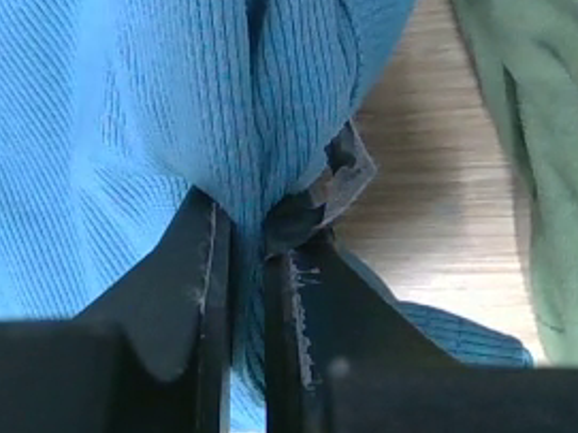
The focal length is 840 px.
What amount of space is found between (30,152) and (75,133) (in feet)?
0.05

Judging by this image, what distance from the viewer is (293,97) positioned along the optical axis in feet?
0.41

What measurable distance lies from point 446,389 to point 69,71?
136 mm

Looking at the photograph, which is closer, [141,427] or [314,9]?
[141,427]

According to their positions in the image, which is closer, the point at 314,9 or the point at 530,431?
the point at 530,431

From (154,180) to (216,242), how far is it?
32 millimetres

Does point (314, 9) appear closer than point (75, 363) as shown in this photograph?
No

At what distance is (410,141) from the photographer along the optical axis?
0.21 m

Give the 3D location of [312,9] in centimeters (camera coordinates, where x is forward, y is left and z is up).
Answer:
(12.3, -0.4, 3.1)

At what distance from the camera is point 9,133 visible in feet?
0.57

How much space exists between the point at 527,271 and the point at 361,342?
15.8 centimetres

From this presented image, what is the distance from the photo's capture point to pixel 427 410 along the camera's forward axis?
0.04 metres

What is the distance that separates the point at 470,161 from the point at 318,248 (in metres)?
0.12

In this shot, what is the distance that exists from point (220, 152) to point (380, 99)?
0.10 m

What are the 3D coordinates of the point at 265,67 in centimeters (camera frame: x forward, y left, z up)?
(12.2, 0.3, 2.2)

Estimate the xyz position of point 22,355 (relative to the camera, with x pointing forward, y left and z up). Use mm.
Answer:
(38, 12, -6)

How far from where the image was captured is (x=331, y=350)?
7.6 cm

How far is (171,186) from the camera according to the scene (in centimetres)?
13.4

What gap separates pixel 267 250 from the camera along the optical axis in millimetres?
117

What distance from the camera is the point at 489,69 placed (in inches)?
7.48

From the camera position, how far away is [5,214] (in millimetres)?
184
